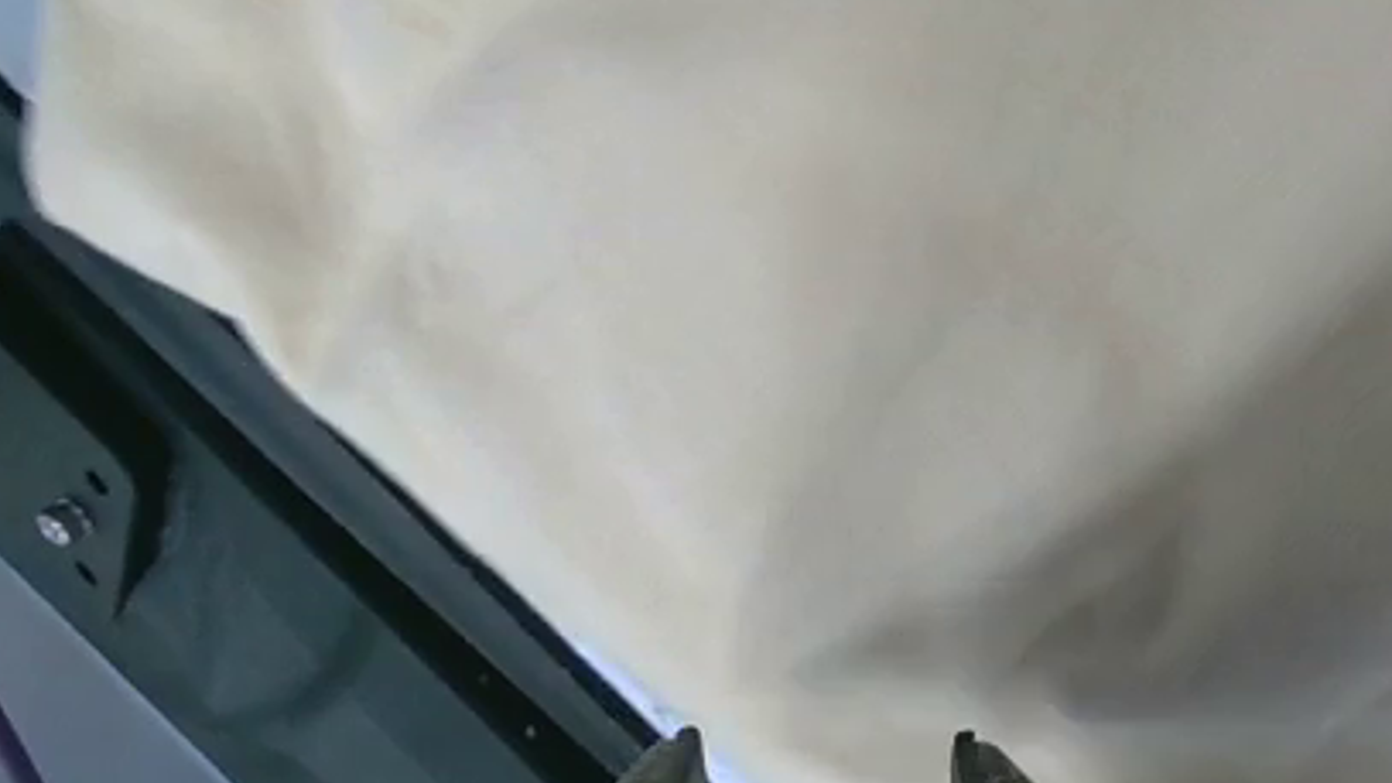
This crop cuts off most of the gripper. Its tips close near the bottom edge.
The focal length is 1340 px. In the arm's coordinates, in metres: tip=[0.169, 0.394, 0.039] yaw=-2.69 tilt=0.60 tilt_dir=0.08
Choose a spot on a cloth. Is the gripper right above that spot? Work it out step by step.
Cloth: at (1226, 288)
Where the gripper would land: (869, 720)
Offset right in the image ≈ 0.029 m
Offset up in the image ≈ 0.058 m
Image right, in the arm's axes = (cos(yaw), sin(yaw)) = (cos(-2.69), sin(-2.69)) = (-0.900, -0.436)
Image up, in the arm's axes = (-sin(yaw), cos(yaw)) = (0.436, -0.900)
Move = offset right * image right + offset up * image up = 0.029 * (-0.900, -0.436) + 0.058 * (0.436, -0.900) = (-0.001, -0.065) m
Target = tip + move = (0.169, 0.394) + (-0.001, -0.065) = (0.168, 0.329) m
Length of the move = sqrt((-0.001)^2 + (-0.065)^2) = 0.065 m
Lined up (within 0.02 m)? 0.065 >= 0.02, so no
